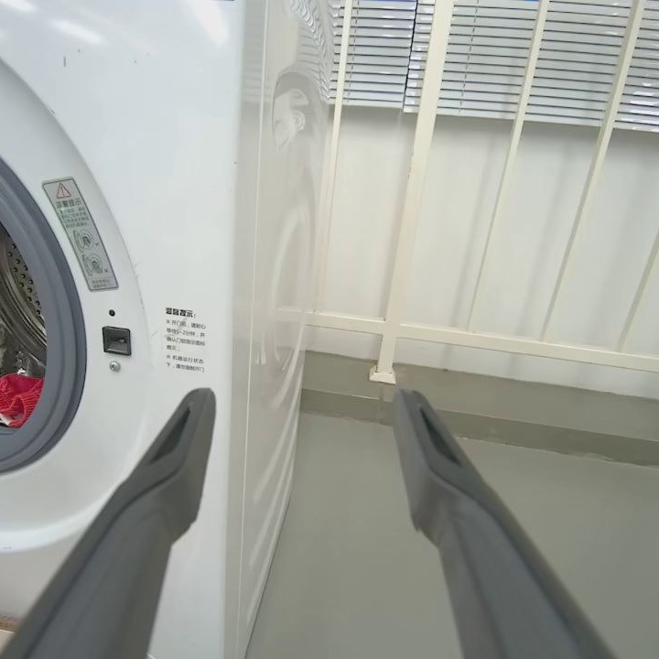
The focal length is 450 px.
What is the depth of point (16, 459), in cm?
40.7
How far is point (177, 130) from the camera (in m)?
0.272
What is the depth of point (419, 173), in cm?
99.3
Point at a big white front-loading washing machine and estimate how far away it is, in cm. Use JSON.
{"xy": [11, 172], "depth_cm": 31.9}
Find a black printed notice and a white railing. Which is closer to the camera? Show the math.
Black printed notice: at (59, 189), depth ~ 31.6 cm
White railing: at (329, 318), depth ~ 113.5 cm
Comparison: 31.6 < 113.5
Closer: black printed notice
